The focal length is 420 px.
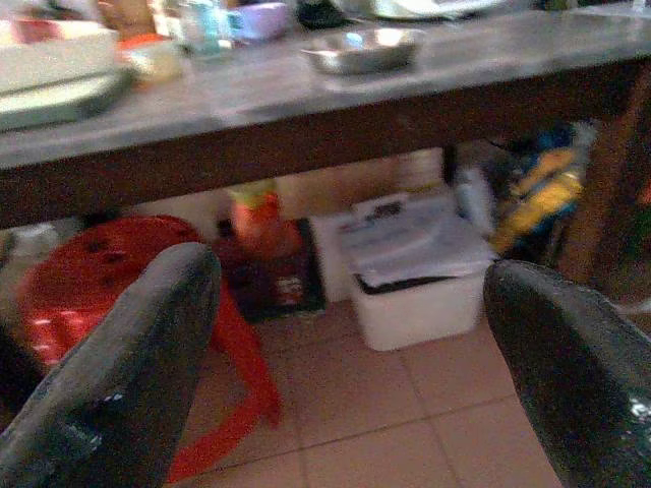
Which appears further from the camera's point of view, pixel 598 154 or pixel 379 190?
pixel 379 190

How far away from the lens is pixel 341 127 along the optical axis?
0.474m

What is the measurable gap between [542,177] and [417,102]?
571mm

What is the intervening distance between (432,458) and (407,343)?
0.292m

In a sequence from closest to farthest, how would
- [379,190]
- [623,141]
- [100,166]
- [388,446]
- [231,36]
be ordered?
[100,166] → [623,141] → [231,36] → [388,446] → [379,190]

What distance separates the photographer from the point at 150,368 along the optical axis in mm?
62

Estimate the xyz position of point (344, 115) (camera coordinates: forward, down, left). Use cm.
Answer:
(46.2, -14.5, -1.5)

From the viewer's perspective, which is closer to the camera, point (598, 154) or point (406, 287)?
point (598, 154)

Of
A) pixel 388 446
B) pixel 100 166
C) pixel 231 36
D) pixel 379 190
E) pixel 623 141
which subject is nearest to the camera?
pixel 100 166

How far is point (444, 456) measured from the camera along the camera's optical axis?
83.8 cm

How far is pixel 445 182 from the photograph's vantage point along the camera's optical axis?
1.145 m

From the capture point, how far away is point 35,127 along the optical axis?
48.0cm

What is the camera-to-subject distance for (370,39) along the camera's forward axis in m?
0.586

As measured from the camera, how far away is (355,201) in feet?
3.575

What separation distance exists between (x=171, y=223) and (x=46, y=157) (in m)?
0.376

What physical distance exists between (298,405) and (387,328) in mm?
280

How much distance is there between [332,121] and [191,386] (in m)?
0.420

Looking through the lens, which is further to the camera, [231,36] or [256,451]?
[256,451]

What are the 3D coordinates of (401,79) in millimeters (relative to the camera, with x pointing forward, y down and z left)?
(478, -192, -82)

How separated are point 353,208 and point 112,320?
100.7 cm

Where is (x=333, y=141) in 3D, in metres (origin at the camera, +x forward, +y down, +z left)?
(0.487, -0.121, -0.003)

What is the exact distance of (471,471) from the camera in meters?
0.811

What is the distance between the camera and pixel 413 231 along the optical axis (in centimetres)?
102.0
